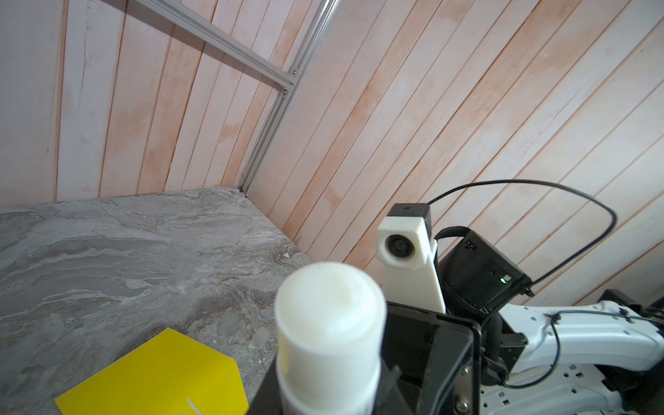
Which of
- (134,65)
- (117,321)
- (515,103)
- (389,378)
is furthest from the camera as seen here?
(515,103)

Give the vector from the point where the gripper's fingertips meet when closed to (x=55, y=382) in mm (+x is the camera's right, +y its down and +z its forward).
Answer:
(-314, 132, 176)

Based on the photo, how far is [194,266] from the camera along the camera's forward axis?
486mm

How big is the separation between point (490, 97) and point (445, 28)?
0.20m

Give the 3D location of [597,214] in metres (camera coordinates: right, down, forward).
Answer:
(0.620, 0.001, 0.529)

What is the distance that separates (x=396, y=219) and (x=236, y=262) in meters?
0.48

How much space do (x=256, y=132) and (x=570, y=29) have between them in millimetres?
820

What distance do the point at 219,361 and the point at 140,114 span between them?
18.68 inches

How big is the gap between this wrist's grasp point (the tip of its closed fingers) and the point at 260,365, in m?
0.39

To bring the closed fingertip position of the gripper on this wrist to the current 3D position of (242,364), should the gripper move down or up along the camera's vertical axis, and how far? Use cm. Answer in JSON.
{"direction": "down", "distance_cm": 19.0}

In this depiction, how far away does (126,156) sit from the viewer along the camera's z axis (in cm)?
50.0

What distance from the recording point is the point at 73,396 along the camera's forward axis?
26.8 cm

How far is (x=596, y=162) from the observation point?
51.8 centimetres

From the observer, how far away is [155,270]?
17.10 inches

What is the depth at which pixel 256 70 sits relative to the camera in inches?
25.00

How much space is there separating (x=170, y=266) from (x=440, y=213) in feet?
2.19

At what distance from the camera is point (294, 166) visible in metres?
0.80

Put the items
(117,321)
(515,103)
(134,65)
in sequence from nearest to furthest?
(117,321), (134,65), (515,103)

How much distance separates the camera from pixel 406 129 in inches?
25.84

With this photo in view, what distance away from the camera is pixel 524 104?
0.55m

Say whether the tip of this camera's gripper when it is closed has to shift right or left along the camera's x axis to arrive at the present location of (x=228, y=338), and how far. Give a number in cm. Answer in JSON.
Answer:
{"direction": "left", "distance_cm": 17.3}

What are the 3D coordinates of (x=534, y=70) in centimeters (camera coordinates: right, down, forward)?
(48.3, -31.0, 53.6)

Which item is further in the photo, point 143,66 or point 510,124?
point 510,124

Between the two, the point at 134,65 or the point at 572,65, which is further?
the point at 572,65

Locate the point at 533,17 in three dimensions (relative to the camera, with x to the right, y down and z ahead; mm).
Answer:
(469, -415, 523)

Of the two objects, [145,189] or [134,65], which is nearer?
[134,65]

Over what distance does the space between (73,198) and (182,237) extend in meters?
0.20
